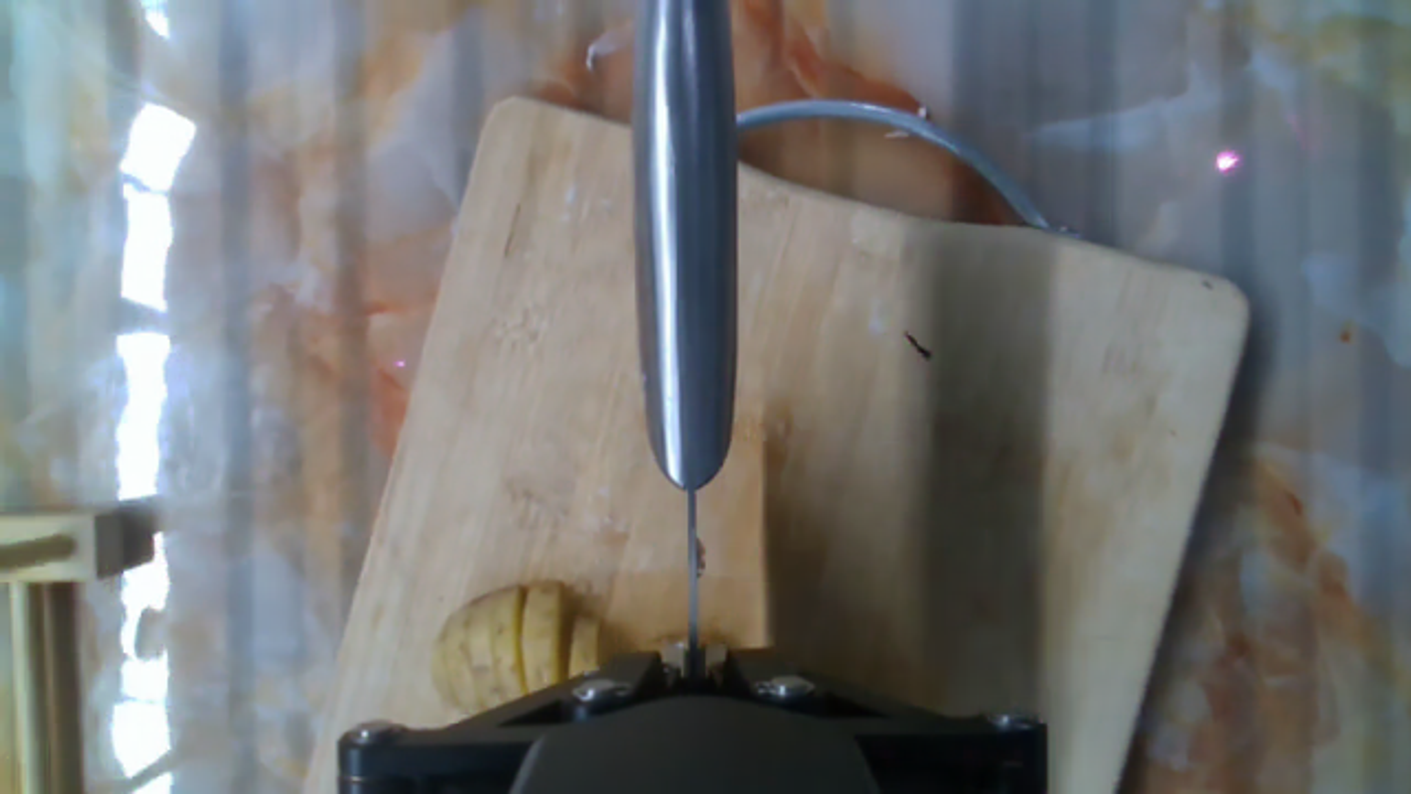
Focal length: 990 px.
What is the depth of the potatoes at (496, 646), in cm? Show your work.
Actual size ≈ 4.9 cm
Endpoints: (430, 671), (585, 615)
Apparent size = √((585 − 430)² + (671 − 615)²) = 165 px
Depth = focal length × actual size / apparent size = 990 × 4.9 / 165 = 29.4 cm
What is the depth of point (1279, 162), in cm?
30.3
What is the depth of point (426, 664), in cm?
31.0
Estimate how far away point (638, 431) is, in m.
0.303
